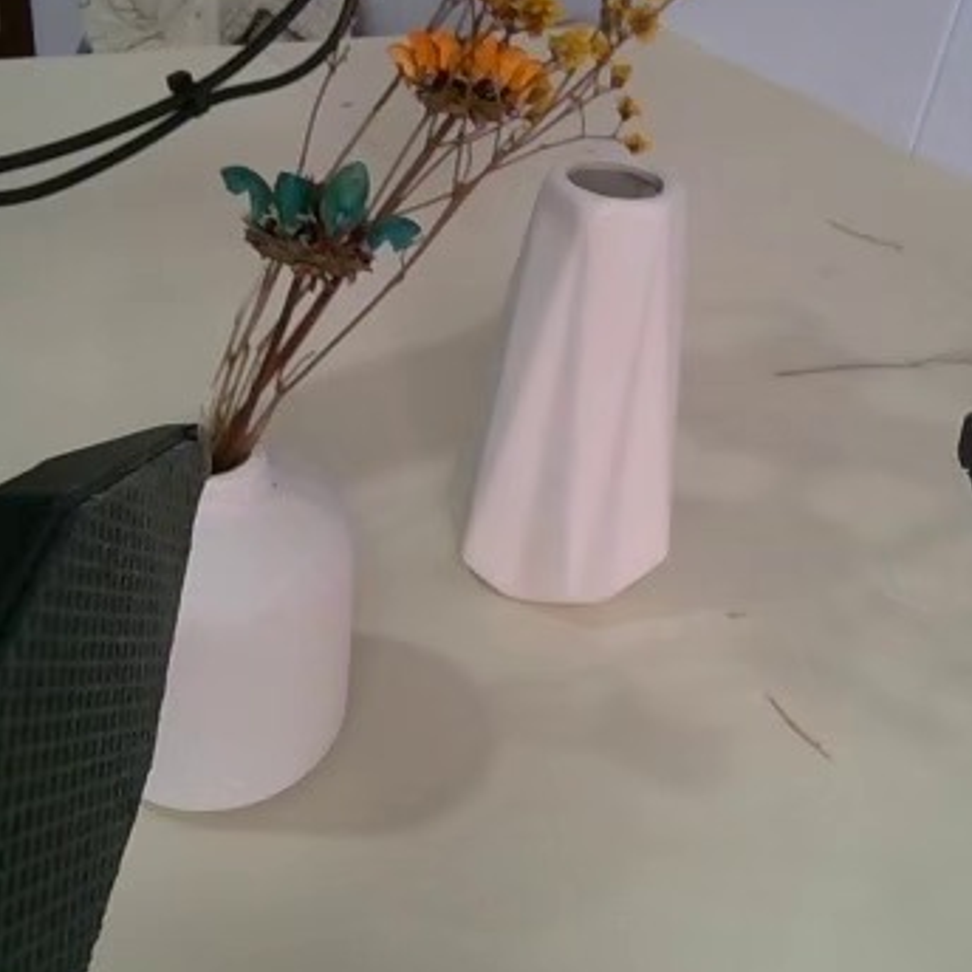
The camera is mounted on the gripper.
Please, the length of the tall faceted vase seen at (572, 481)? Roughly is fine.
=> about 15 cm
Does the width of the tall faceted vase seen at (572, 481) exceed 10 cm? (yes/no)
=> no
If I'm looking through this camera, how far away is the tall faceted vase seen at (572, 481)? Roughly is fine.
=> about 36 cm
